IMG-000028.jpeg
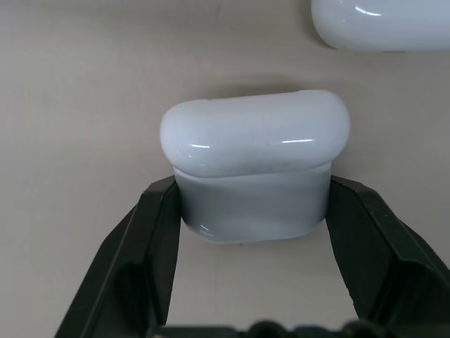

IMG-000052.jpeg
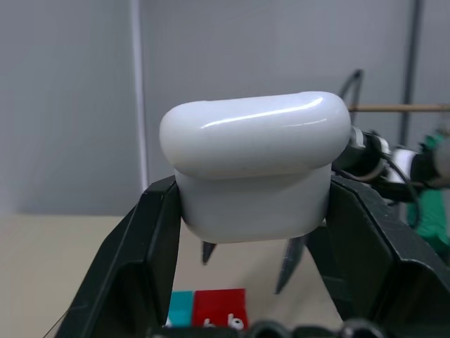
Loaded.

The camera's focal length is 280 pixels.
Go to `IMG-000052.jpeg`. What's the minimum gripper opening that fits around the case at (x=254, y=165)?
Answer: Around 4.7 centimeters, I'd say.
